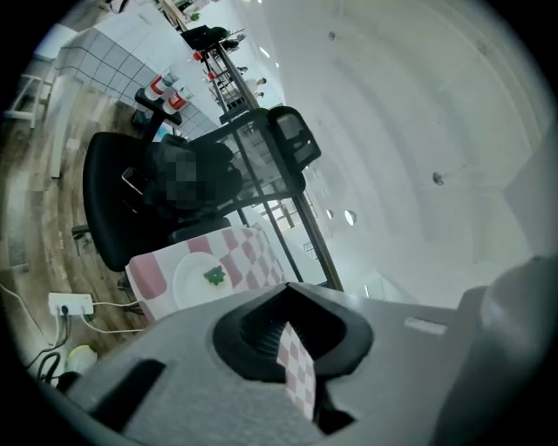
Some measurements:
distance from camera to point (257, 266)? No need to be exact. 52 cm
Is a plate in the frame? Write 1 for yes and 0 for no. 1
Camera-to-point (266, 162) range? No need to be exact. 65 cm
